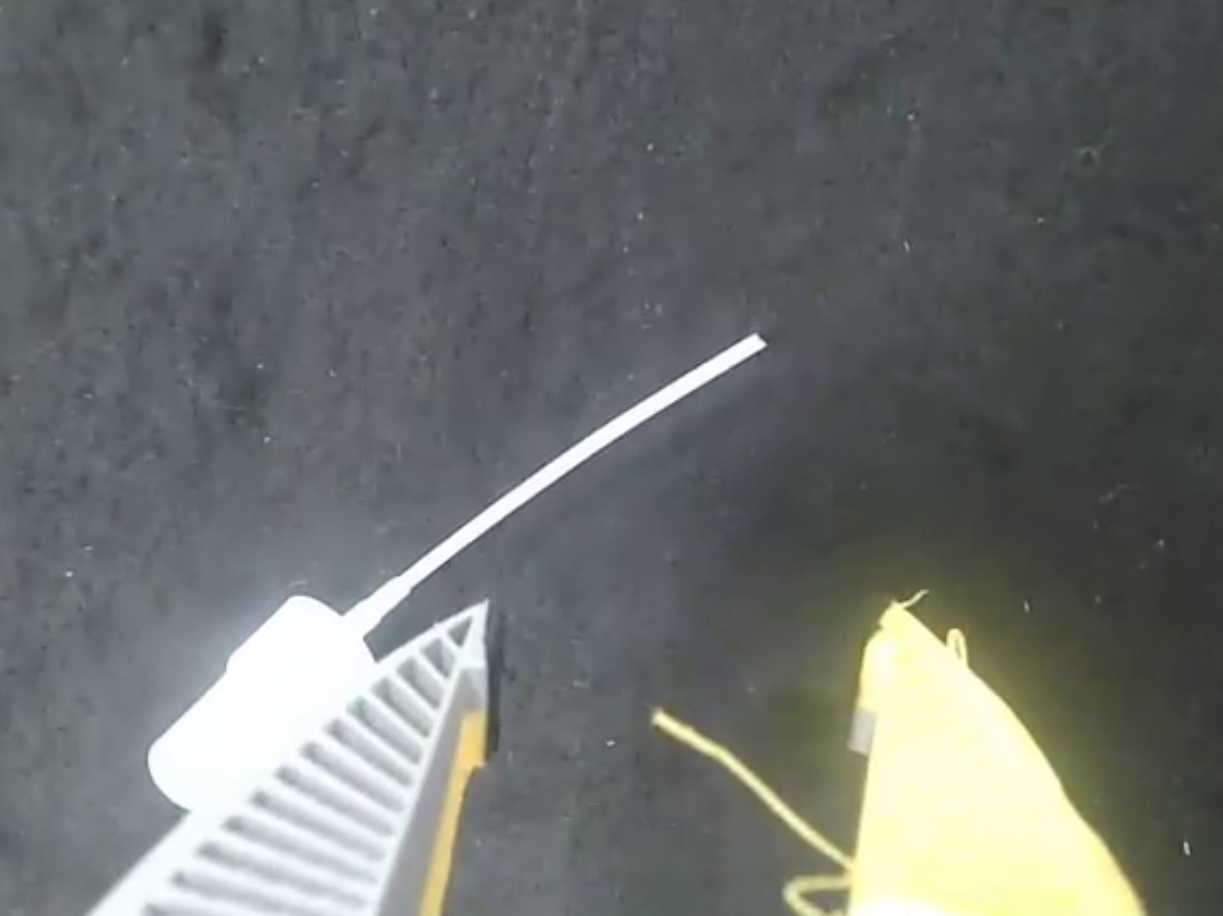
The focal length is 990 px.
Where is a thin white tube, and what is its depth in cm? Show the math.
Location: (390, 595)
Endpoints: (352, 623), (752, 336)
Size in the image = √((752 - 352)² + (623 - 336)²) = 492 px
Real size ≈ 9.8 cm
Depth = focal length × real size / size in the image = 990 × 9.8 / 492 = 19.7 cm
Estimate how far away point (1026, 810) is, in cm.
9.2
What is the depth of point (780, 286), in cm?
19.3
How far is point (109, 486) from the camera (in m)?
0.200
